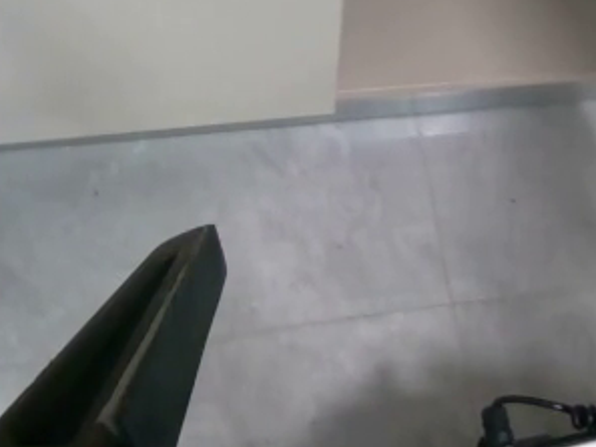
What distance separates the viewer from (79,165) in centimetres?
83.7

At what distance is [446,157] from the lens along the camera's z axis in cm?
85.5

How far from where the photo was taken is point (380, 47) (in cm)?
77.2

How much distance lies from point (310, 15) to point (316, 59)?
0.064 m

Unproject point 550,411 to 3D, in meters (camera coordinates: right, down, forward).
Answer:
(0.305, 0.229, 0.743)

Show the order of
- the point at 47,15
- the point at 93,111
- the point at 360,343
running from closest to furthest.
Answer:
the point at 47,15
the point at 93,111
the point at 360,343

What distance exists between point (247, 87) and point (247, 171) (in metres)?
0.180

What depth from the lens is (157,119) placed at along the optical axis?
2.272ft

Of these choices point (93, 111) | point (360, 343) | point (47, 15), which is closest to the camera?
point (47, 15)

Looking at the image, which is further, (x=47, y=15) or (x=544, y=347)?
(x=544, y=347)

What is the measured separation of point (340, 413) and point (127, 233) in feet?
1.076

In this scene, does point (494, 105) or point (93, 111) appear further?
point (494, 105)

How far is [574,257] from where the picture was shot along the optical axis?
0.815m

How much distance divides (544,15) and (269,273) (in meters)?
0.467

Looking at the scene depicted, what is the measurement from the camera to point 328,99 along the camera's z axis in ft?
2.361

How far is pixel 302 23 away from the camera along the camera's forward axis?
1.926ft

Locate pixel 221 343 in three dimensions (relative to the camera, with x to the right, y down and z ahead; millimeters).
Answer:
(-86, 141, 780)

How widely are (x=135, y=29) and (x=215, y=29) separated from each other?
63 mm

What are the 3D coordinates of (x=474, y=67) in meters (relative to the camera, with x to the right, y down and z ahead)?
(0.209, -0.186, 0.763)

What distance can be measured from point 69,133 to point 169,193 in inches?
6.37

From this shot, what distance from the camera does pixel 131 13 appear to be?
549 mm

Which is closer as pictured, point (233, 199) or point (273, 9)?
point (273, 9)

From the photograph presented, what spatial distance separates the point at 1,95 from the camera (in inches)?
24.61
